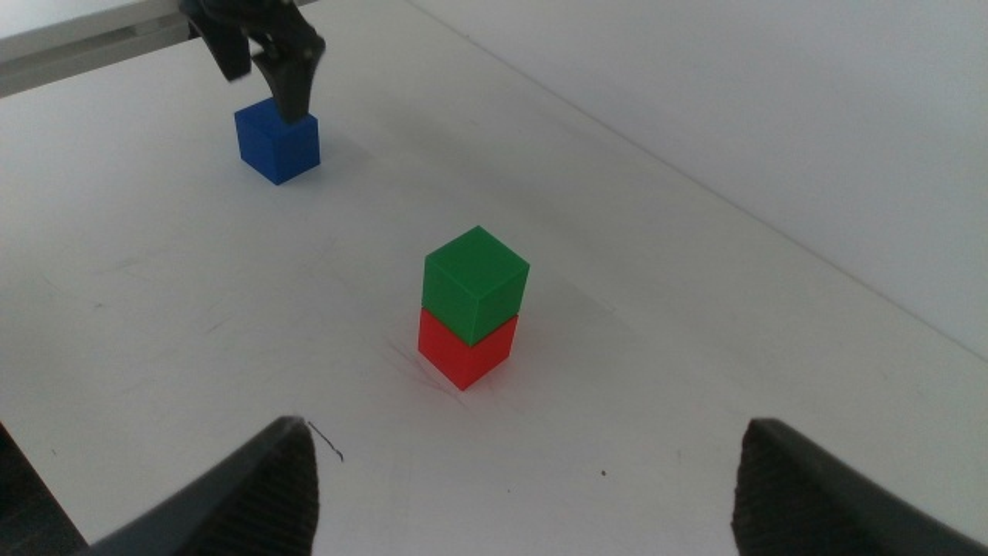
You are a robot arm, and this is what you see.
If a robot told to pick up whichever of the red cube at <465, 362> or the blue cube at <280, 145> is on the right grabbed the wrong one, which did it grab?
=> the blue cube
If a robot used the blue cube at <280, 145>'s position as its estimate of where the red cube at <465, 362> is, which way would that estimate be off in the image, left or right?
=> left
